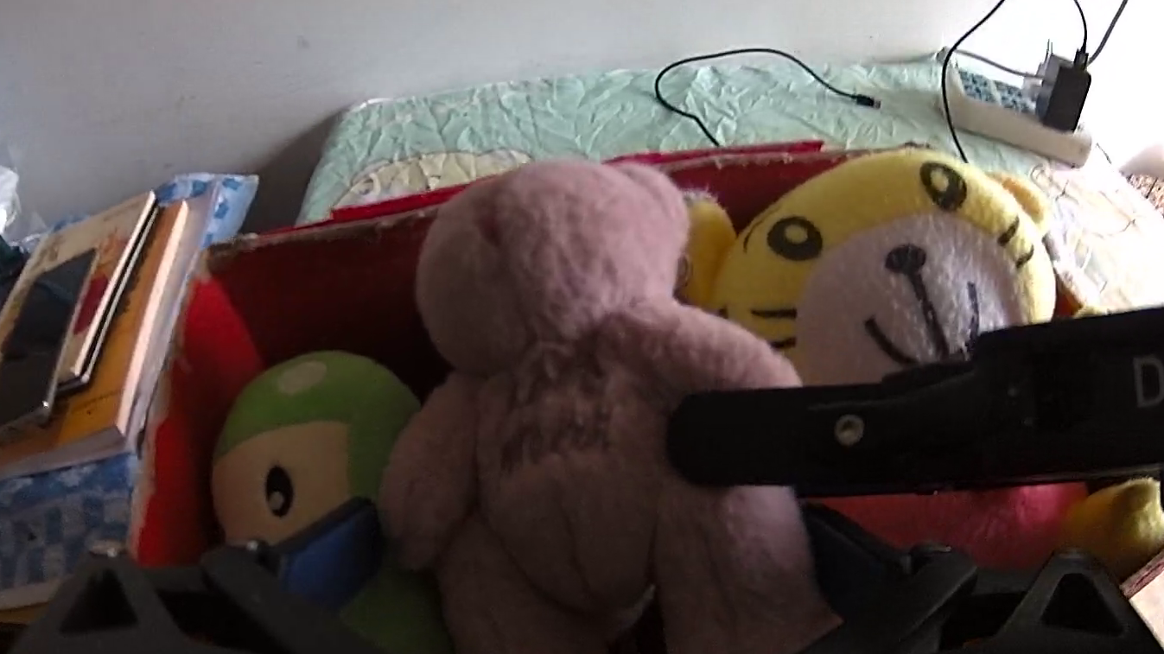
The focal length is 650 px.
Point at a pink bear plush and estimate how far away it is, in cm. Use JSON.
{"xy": [531, 484], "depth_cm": 11.9}
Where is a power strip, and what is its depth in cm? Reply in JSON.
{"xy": [993, 109], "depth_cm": 48.5}
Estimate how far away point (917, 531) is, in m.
0.141
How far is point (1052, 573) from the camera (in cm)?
7.3
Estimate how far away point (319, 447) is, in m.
0.151
